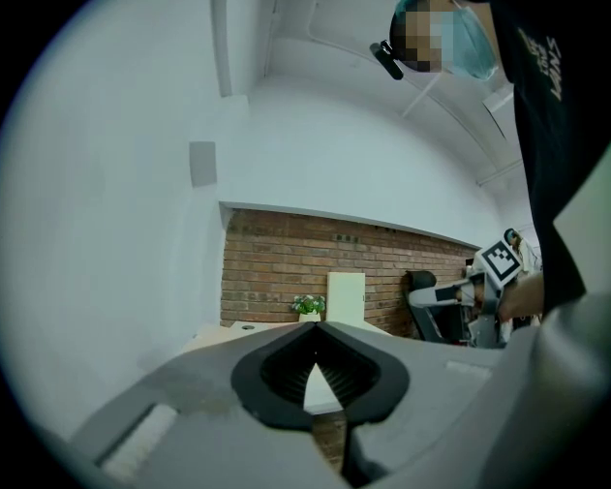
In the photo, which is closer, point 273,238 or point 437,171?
point 273,238

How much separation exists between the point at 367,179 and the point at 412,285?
0.802 meters

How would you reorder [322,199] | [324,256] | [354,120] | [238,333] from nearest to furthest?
[238,333] < [322,199] < [324,256] < [354,120]

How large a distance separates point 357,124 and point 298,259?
50.00 inches

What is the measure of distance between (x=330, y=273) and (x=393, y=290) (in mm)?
562

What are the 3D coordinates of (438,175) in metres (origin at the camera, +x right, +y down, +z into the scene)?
(1.449, -0.769, 1.179)

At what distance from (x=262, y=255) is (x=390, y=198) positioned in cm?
96.1

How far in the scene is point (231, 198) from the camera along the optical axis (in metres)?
0.729

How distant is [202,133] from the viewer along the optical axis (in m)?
0.540

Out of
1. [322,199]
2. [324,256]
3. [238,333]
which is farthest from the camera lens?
[324,256]

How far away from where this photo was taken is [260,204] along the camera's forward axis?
774mm

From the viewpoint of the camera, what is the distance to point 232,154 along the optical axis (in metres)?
0.765

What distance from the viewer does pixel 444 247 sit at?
1.183m

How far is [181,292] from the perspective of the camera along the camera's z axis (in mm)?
539

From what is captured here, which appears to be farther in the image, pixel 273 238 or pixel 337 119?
pixel 337 119

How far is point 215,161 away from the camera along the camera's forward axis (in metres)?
0.604

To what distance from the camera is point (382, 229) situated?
105.2 cm

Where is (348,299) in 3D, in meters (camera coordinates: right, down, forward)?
(0.254, 0.331, 0.821)

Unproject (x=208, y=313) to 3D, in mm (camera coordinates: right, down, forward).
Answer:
(-491, 345, 624)

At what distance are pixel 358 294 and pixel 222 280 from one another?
2.697 feet

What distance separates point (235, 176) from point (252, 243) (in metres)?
0.401

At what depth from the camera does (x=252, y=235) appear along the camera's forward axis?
0.865 meters
